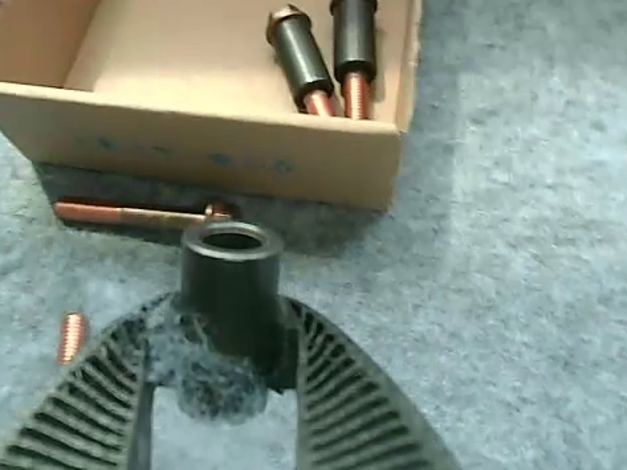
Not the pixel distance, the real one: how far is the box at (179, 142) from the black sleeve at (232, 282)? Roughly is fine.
Straight-line distance, the box to the black sleeve: 0.12 m.

